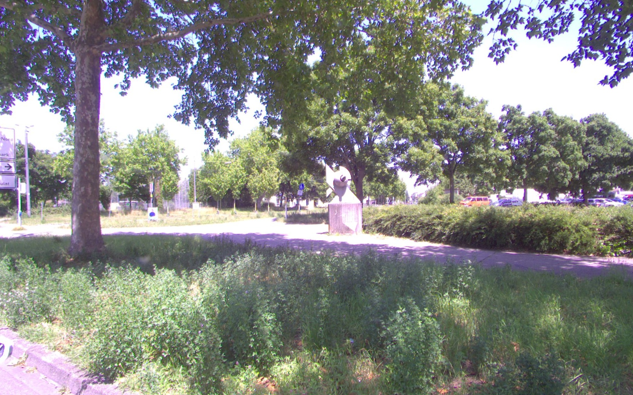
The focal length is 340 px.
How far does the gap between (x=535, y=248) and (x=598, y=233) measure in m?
1.47

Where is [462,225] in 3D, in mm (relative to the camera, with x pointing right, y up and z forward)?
(4826, -901, 11311)

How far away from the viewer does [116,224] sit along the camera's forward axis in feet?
77.1

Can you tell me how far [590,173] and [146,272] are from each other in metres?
41.4

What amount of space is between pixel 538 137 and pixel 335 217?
23.0 m

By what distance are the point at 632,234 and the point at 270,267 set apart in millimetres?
9102

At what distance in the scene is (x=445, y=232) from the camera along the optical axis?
39.5 ft

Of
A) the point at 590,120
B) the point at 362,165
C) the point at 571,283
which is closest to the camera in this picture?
the point at 571,283

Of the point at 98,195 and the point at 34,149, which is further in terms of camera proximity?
the point at 34,149

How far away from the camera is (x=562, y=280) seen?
555 cm

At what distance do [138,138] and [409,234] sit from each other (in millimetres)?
52191

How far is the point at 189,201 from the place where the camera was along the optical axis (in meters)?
73.7

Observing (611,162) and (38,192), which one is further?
(38,192)

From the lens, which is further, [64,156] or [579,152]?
[64,156]

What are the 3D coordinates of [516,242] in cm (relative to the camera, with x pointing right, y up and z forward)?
(608, -132, 1042)

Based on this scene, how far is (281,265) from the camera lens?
6.66 meters

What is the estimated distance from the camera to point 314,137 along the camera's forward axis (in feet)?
70.5

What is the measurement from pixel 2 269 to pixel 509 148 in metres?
37.2

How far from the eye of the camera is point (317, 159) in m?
24.4

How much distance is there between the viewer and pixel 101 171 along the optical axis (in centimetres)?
868

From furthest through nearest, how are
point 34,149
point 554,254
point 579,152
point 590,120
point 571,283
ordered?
point 34,149 > point 590,120 > point 579,152 > point 554,254 > point 571,283

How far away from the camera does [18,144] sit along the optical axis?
15.4 meters

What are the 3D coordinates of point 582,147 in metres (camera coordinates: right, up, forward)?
(25.72, 4.61, 33.27)
